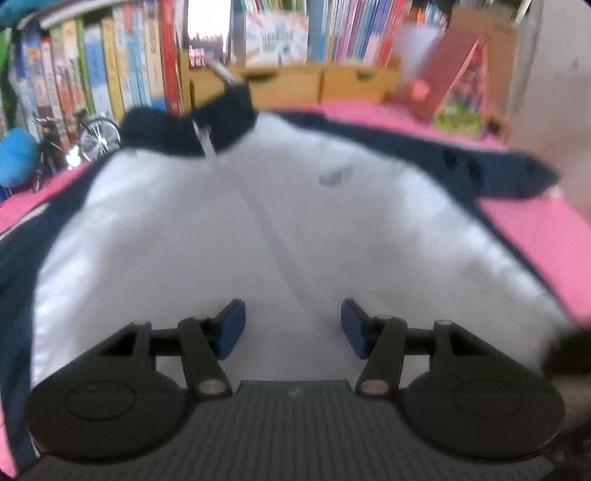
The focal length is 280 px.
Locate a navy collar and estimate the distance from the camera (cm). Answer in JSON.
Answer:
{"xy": [185, 130], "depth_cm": 30.2}

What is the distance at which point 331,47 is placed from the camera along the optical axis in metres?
0.428

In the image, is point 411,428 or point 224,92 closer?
point 411,428

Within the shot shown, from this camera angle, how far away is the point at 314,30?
1.311 feet

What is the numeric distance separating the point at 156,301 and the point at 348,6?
22.34 inches

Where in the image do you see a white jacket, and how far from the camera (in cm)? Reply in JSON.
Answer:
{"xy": [281, 222], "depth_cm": 21.6}

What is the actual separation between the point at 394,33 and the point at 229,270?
0.639 m

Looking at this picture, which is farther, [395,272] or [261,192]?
[261,192]

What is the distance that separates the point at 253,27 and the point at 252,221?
0.330 m

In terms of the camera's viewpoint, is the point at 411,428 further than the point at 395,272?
No

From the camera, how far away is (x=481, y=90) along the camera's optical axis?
408 millimetres

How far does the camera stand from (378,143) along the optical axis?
319 millimetres

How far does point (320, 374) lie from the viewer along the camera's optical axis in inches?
5.32

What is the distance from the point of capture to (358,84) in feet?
1.601

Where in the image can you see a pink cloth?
(547, 237)

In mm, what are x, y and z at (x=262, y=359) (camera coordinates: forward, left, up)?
(140, 17, -66)

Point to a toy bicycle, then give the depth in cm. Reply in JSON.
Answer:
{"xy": [101, 137], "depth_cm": 29.4}

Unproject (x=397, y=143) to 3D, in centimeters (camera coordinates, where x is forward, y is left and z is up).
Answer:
(31.9, -13.2, 12.1)

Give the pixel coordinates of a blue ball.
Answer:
(17, 159)

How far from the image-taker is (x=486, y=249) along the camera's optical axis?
0.702 ft

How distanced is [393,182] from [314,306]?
165 mm

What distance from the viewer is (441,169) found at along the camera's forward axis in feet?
0.935

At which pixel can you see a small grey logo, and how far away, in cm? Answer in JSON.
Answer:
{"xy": [334, 176], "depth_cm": 26.6}
